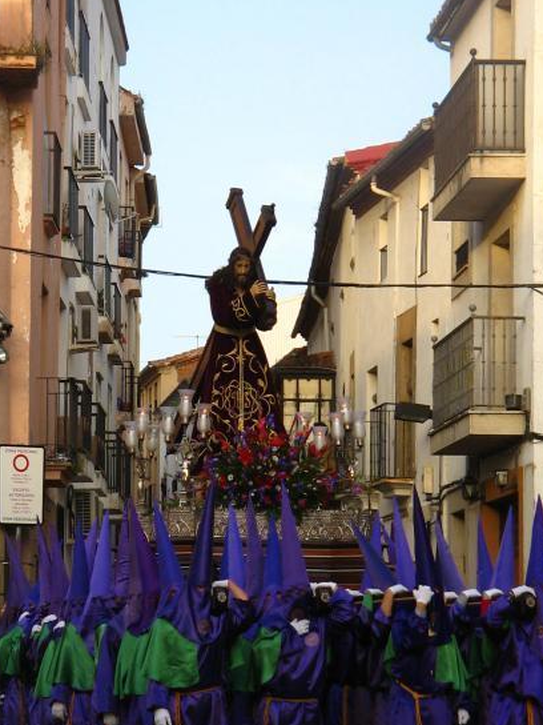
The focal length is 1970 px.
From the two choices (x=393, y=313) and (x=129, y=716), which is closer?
(x=129, y=716)

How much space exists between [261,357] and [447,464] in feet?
30.6

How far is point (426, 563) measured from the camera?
13.0 metres

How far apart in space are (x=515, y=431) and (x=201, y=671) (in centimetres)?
1023

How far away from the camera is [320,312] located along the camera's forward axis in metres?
46.7

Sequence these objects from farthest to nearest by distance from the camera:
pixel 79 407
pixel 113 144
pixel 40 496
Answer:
pixel 113 144 → pixel 79 407 → pixel 40 496

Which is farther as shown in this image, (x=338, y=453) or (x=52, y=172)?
(x=52, y=172)

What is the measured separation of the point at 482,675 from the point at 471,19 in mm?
14475

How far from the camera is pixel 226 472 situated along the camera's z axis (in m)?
17.3

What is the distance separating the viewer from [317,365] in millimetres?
41523

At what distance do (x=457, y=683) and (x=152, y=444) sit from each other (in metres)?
5.43

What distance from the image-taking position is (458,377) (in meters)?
23.6

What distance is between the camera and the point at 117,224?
4077cm

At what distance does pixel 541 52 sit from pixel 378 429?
10051 millimetres

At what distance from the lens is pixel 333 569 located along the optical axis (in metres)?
17.2

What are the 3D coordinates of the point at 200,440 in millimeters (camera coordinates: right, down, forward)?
(-656, 718, 18126)

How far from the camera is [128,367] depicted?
43861mm

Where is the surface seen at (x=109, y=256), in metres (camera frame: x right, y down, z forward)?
(-3.25, -2.13, 39.54)

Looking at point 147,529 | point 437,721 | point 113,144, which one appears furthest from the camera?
point 113,144

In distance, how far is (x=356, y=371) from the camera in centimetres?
3662

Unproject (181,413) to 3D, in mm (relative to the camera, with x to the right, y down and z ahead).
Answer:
(-808, 461, 17689)

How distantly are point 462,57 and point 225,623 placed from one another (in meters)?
15.5

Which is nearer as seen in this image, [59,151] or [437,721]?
[437,721]
